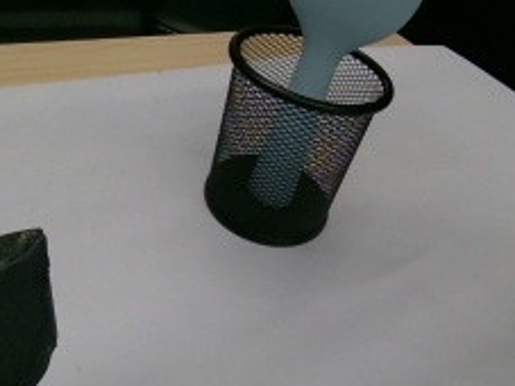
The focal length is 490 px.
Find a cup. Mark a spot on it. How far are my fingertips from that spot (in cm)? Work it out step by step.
Where the fingertips would meet: at (304, 256), depth ≈ 11.2 cm
Cup: at (289, 137), depth ≈ 24.8 cm
Ahead = object depth - fingertip depth = 24.8 - 11.2 = 13.6 cm
Right of the fingertips ≈ 0.4 cm
Down from the fingertips ≈ -5.8 cm
Straight-line distance = √(ahead² + right² + down²) = √(13.6² + 0.4² + (-5.8)²) = 14.8 cm
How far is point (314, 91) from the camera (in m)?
0.27
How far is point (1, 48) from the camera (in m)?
0.41
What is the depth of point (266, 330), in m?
0.26
